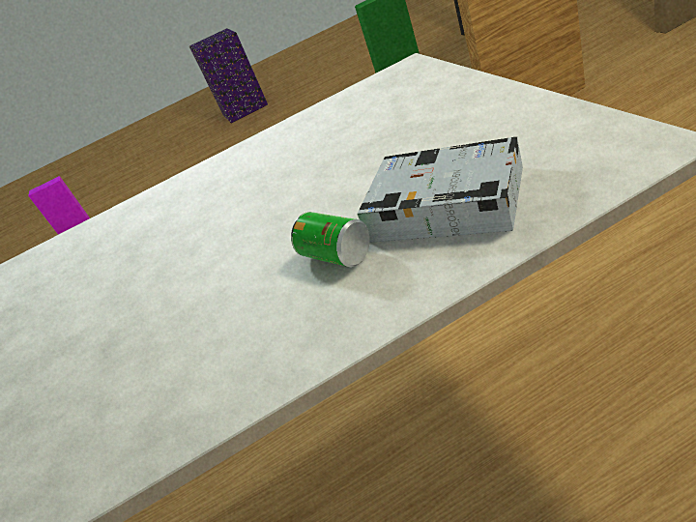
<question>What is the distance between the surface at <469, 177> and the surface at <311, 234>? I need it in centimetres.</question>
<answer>25.6</answer>
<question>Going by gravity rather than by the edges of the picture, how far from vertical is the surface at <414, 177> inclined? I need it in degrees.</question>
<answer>90</answer>
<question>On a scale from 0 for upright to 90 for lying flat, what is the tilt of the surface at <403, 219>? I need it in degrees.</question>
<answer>0</answer>
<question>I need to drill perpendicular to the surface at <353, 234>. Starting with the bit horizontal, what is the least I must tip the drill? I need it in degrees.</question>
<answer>0</answer>
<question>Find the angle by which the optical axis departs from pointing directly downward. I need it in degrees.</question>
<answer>56</answer>
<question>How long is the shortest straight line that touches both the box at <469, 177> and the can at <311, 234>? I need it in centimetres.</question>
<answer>0.7</answer>
